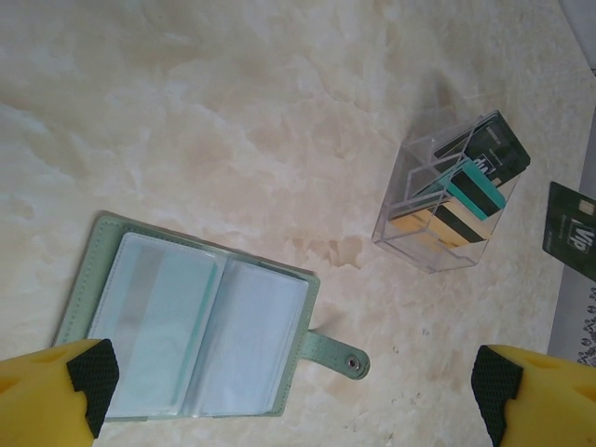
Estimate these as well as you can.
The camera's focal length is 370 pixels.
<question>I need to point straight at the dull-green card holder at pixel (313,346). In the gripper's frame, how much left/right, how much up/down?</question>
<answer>The alignment correction needed for the dull-green card holder at pixel (313,346) in the gripper's frame is 1.5 cm to the right and 13.3 cm down.</answer>
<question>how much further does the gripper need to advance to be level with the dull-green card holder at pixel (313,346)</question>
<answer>The dull-green card holder at pixel (313,346) is 14.2 cm ahead.</answer>
